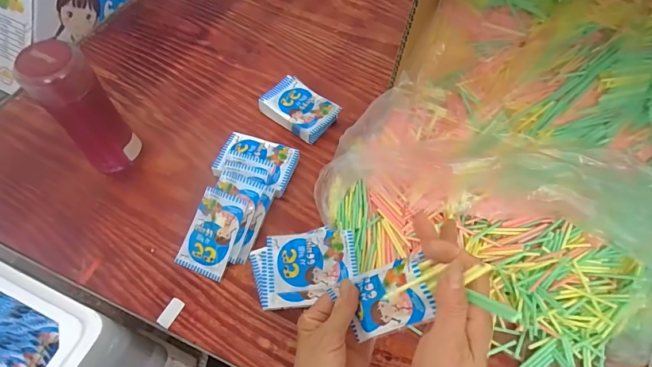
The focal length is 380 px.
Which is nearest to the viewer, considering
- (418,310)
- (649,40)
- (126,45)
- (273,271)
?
(418,310)

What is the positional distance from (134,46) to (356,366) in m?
0.651

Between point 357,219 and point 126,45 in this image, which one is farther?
point 126,45

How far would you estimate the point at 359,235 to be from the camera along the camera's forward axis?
1.587ft

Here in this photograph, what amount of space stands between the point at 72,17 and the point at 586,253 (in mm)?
876

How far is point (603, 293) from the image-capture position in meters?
0.433

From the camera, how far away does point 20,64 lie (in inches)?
15.43

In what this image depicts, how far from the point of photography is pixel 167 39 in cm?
70.2

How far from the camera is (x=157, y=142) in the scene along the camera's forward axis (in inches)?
22.21

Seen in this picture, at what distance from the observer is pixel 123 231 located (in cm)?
49.0

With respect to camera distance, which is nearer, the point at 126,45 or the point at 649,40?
the point at 649,40

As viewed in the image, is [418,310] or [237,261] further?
[237,261]

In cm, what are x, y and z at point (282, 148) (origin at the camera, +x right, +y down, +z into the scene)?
(-6.3, -5.1, 54.2)

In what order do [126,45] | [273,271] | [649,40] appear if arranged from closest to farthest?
[273,271] < [649,40] < [126,45]

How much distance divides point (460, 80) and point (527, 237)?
0.218m

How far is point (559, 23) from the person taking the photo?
20.35 inches

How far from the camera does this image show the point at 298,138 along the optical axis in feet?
1.902

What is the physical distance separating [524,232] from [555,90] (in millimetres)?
197

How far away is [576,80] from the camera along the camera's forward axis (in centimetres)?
50.1

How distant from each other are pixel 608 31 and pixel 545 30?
80 millimetres

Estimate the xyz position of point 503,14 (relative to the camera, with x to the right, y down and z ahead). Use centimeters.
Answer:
(25.1, -23.9, 53.5)

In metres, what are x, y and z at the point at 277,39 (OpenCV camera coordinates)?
(-0.089, -0.263, 0.694)

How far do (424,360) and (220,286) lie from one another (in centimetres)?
27.7
